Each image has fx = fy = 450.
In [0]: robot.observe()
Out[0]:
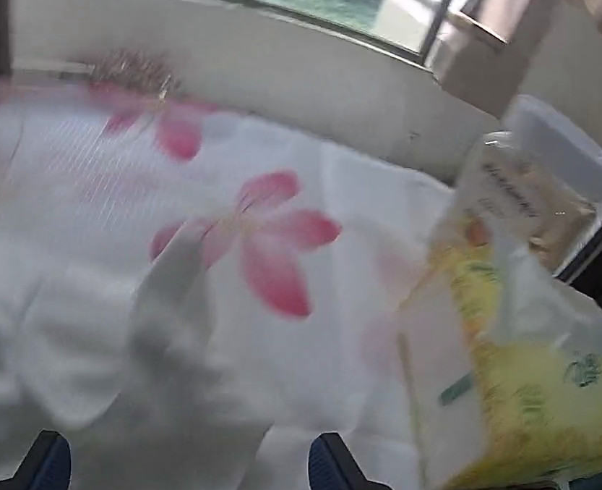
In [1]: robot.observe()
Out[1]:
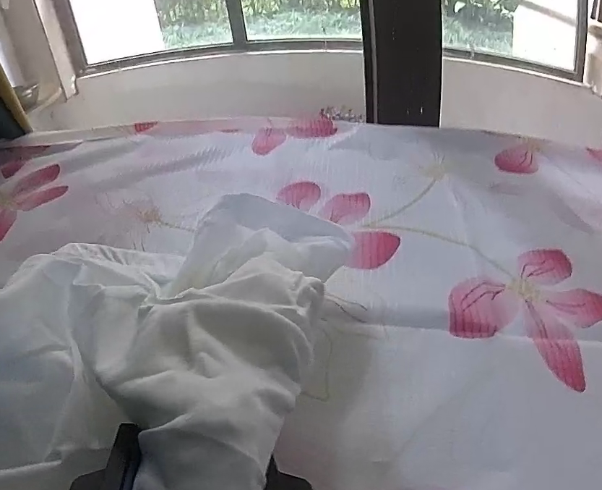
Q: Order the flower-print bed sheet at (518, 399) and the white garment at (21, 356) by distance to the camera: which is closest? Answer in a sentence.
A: The white garment is closer to the camera.
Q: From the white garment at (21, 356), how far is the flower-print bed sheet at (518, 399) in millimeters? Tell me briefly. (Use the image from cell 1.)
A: About 186 millimetres.
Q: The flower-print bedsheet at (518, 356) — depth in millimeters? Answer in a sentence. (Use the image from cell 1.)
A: The depth is 177 millimetres.
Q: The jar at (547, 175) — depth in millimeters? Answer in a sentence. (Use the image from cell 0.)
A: The depth is 191 millimetres.
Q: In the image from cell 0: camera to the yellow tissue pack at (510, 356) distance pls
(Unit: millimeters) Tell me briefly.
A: Roughly 150 millimetres.
